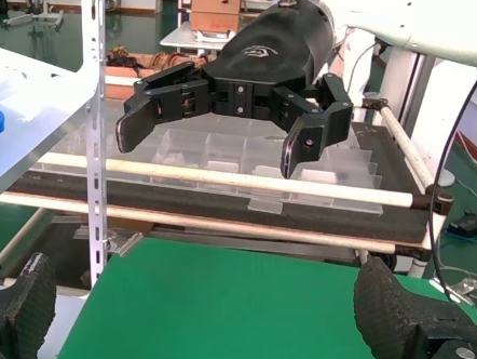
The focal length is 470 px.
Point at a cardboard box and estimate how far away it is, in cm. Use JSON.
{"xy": [214, 7], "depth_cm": 301.8}
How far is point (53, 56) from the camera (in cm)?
454.9
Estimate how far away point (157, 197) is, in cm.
103.8
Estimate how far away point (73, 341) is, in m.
0.64
